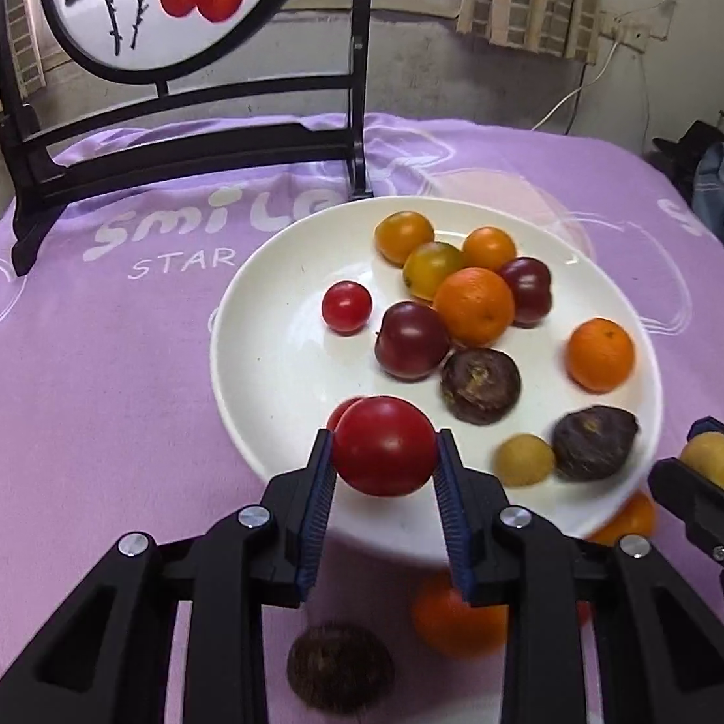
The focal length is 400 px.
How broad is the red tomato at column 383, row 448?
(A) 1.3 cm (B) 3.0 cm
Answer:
B
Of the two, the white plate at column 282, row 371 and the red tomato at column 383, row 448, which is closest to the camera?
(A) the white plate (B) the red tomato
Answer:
B
